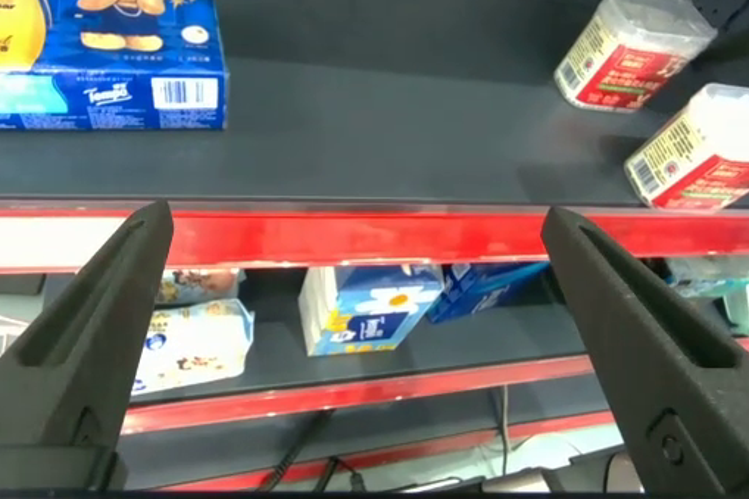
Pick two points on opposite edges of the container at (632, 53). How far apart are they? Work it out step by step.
True size ≈ 8.7 cm
Endpoints: (595, 13), (661, 84)
Apparent size = √((661 - 595)² + (84 - 13)²) = 97 px
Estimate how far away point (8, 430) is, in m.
0.068
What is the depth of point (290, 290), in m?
0.731
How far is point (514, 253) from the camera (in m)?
0.354
